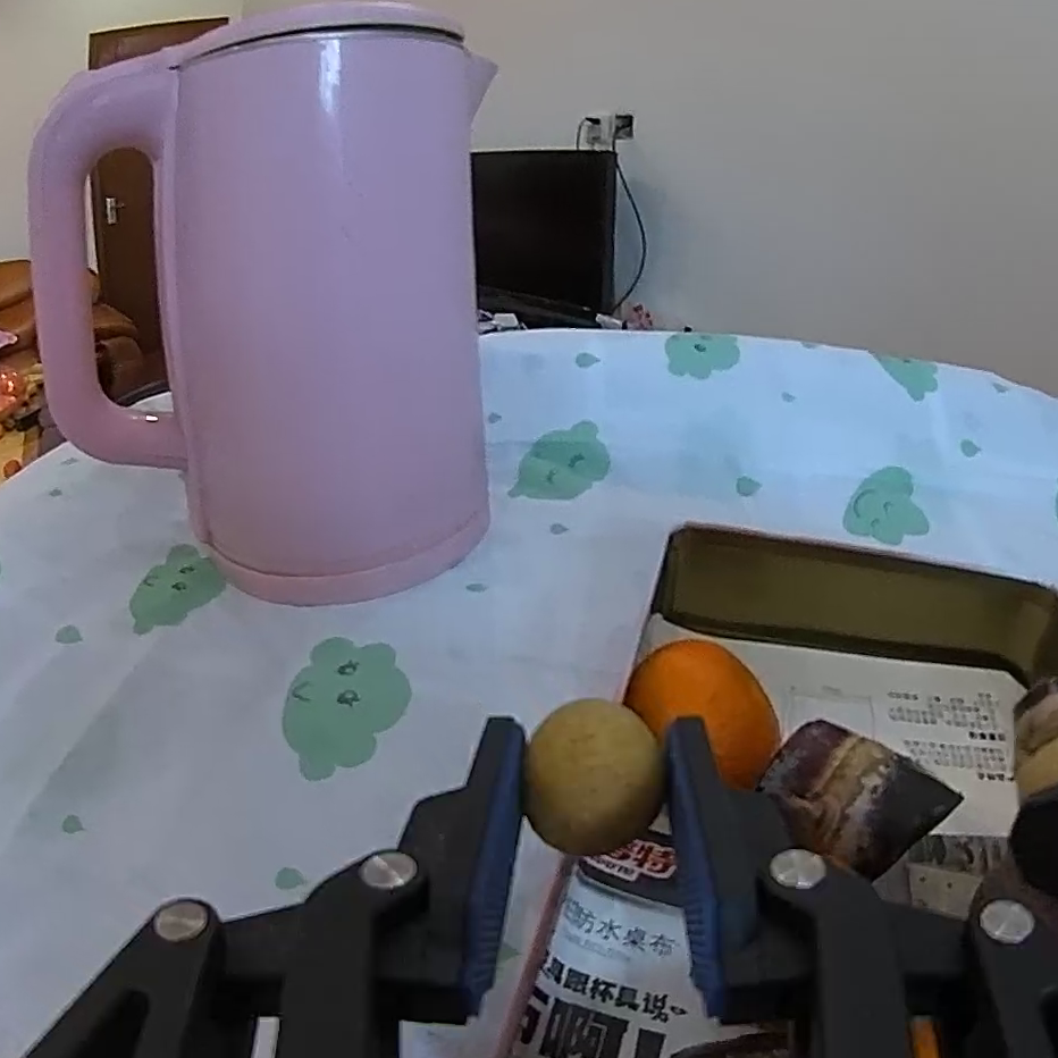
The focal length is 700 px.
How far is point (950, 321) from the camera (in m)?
1.229
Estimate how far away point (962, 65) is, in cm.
96.6
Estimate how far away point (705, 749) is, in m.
0.107
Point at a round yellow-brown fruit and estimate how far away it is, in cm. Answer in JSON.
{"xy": [592, 757], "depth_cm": 10.6}
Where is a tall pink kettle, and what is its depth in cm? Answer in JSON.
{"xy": [308, 137], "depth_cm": 18.5}
